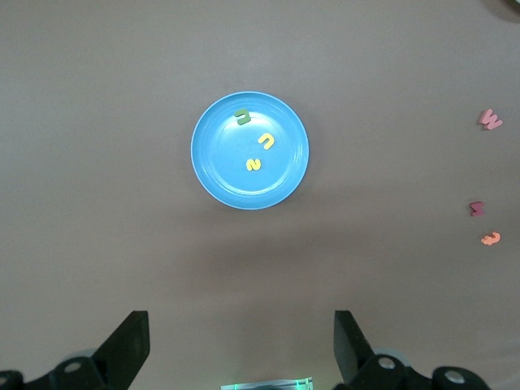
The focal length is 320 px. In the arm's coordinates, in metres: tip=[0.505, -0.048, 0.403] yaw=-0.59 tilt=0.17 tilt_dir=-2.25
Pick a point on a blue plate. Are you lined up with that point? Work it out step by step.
Blue plate: pixel (249, 174)
Spot straight below the gripper: (259, 176)
Offset right in the picture ~ -0.017 m
Offset up in the picture ~ 0.004 m
Picture right, in the arm's axes = (cos(yaw), sin(yaw)) = (cos(-0.59), sin(-0.59)) = (0.831, -0.556)
Picture up, in the arm's axes = (-sin(yaw), cos(yaw)) = (0.556, 0.831)
Move = offset right * picture right + offset up * picture up = -0.017 * (0.831, -0.556) + 0.004 * (0.556, 0.831) = (-0.012, 0.013) m
Goal = tip + move = (0.505, -0.048) + (-0.012, 0.013) = (0.493, -0.035) m
Length of the move = sqrt((-0.012)**2 + 0.013**2) = 0.018 m
Lined up (within 0.02 m)? 0.018 < 0.02, so yes
